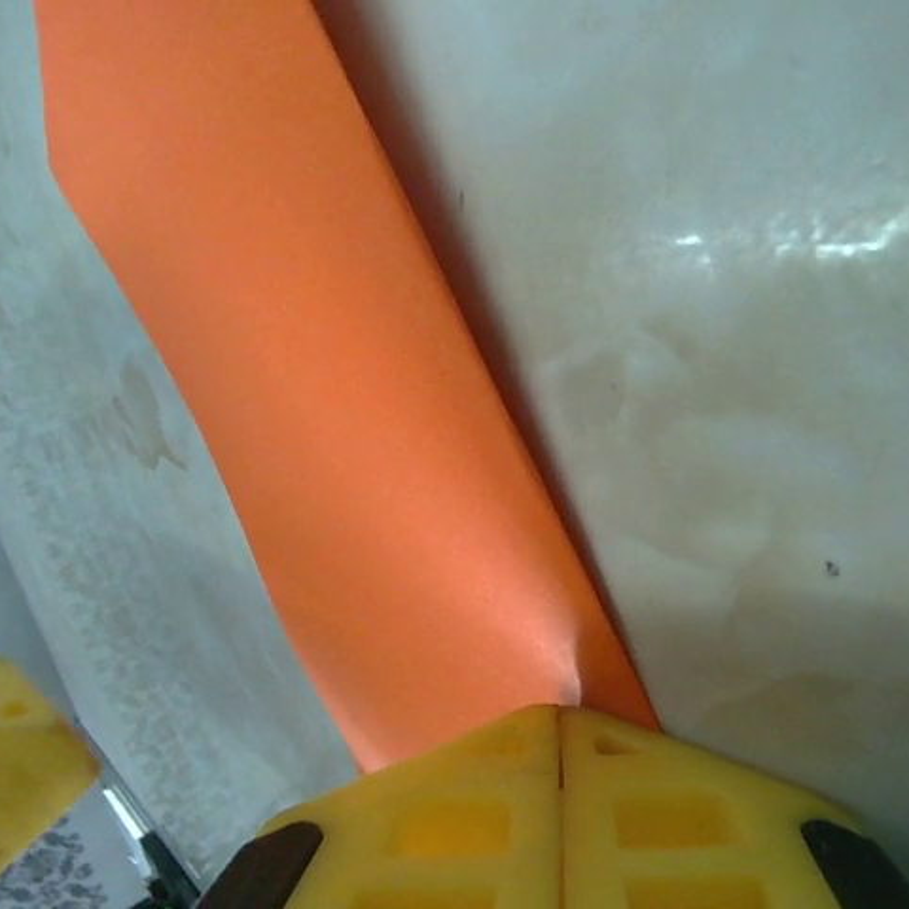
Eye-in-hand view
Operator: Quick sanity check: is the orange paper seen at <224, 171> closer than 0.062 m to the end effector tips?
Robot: no
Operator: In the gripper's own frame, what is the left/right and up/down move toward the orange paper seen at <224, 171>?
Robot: 0.046 m to the left, then 0.064 m up
